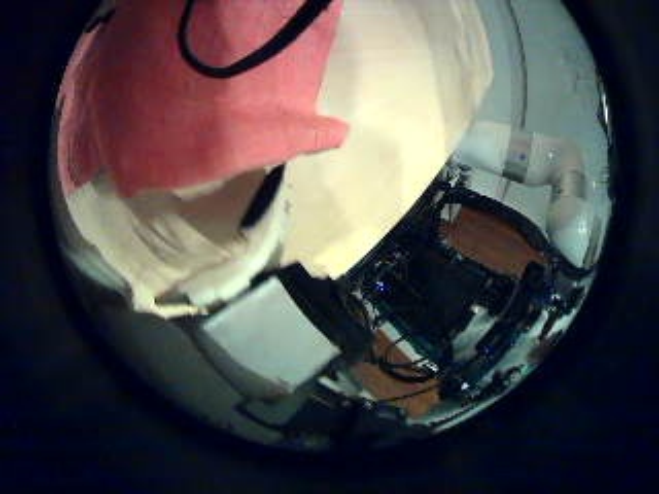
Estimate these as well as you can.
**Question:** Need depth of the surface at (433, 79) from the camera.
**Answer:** 122 mm

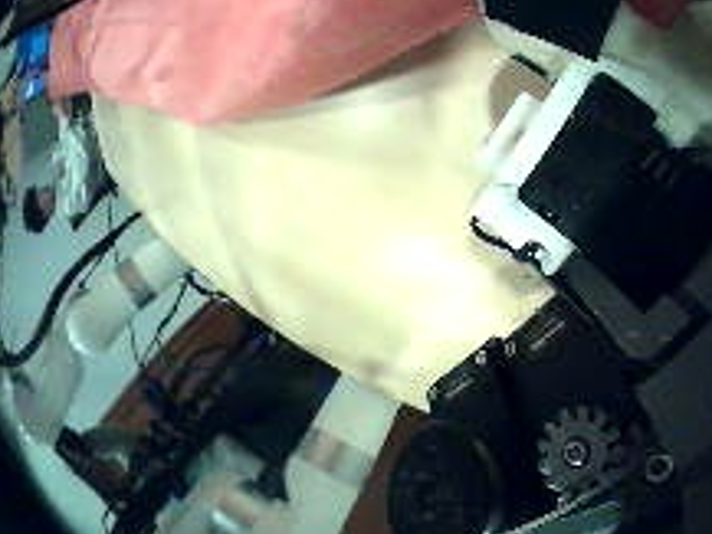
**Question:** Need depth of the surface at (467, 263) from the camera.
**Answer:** 117 mm

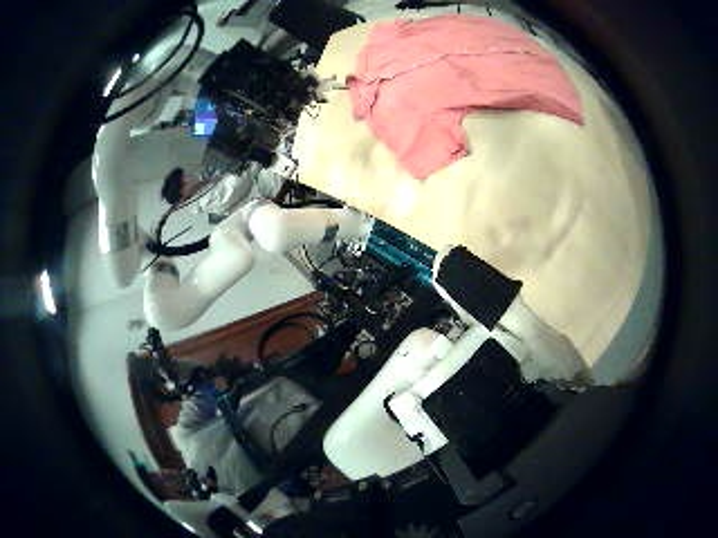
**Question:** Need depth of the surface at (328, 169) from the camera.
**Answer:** 522 mm

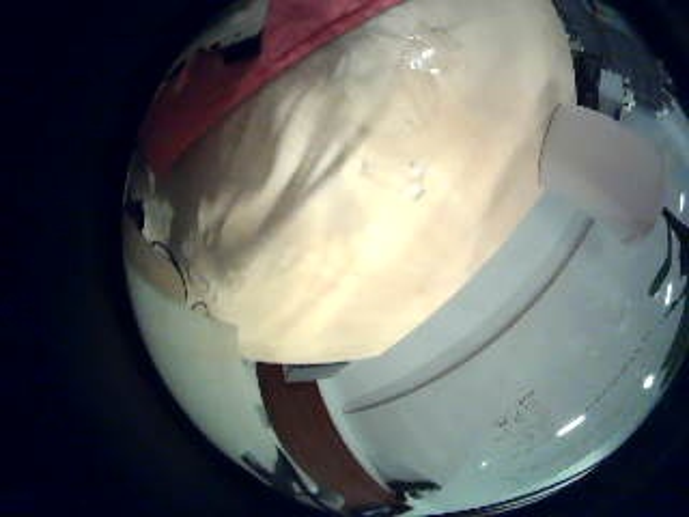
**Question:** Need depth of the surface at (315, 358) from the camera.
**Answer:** 210 mm

